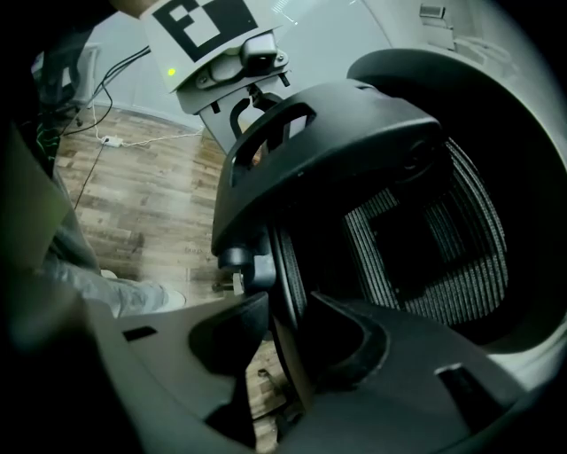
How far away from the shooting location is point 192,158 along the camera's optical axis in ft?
3.534

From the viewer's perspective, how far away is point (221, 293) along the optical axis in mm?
819

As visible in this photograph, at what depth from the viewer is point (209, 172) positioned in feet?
3.820

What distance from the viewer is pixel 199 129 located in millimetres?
1240

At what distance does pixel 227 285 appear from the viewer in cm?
87.3

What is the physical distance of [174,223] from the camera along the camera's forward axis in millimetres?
785

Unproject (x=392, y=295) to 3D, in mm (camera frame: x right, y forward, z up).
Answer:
(840, 840, -551)

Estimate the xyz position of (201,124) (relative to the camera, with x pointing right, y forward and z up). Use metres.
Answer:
(-1.068, 1.227, 1.264)

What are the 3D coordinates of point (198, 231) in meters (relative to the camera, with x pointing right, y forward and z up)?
(-0.673, 0.893, -0.035)

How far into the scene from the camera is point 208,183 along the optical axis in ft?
3.641

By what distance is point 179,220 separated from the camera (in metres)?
0.819

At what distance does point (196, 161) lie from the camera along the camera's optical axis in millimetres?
1094

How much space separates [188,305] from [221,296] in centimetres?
22.7
